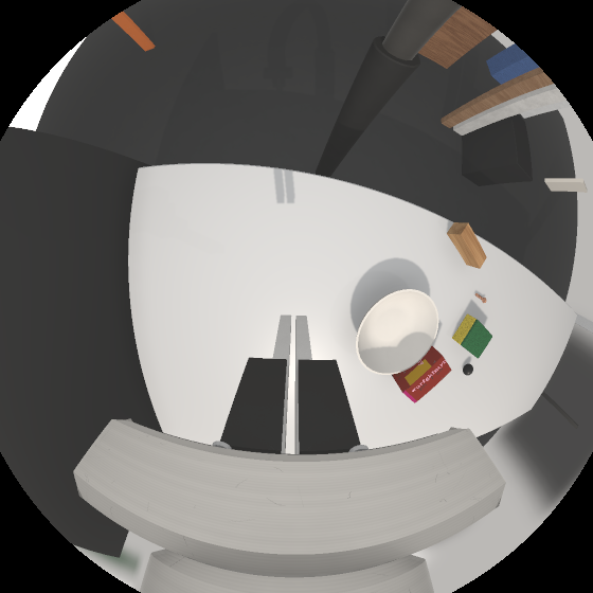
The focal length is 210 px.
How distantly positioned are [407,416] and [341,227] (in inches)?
16.90

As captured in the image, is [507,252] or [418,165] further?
[507,252]

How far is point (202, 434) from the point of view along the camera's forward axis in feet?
1.241

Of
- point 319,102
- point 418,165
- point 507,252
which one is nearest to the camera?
point 319,102

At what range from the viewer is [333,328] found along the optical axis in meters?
0.297

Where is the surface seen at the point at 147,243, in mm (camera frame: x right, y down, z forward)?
(-224, -81, 251)

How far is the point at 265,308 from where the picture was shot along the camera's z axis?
0.286 meters

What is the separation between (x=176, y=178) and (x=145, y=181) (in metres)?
0.059

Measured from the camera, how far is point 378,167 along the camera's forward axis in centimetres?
101.3

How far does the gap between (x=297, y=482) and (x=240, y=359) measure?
0.302m

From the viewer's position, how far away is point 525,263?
1.188 meters

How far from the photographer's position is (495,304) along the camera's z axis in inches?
11.65

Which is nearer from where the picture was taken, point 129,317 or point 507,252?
point 129,317

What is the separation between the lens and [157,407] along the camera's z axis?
0.354 m

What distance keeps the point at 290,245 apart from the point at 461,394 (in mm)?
538

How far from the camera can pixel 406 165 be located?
1.001 m

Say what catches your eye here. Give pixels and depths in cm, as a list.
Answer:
- box (423, 375): 25.3 cm
- bowl (397, 331): 29.8 cm
- ball (468, 370): 31.7 cm
- sponge (472, 336): 27.5 cm
- block (467, 244): 22.7 cm

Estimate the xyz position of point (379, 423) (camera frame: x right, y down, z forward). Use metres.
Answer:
(0.182, 0.277, 0.373)
